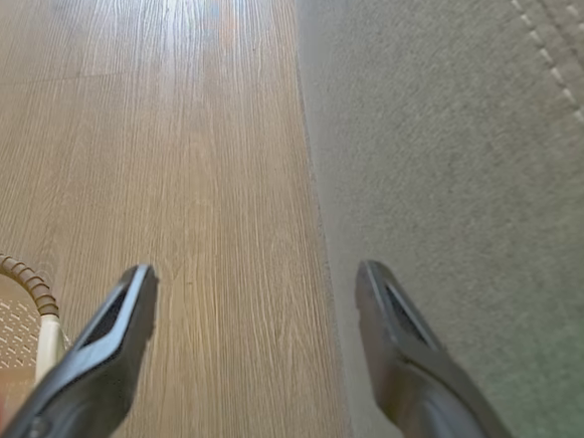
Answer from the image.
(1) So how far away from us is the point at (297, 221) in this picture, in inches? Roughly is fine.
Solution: 19
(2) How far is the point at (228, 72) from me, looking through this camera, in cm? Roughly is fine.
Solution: 60
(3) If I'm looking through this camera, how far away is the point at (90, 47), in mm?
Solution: 629
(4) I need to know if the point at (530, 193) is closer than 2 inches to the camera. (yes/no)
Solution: no
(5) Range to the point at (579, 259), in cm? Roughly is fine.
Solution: 11
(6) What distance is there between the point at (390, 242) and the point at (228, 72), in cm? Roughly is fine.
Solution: 46
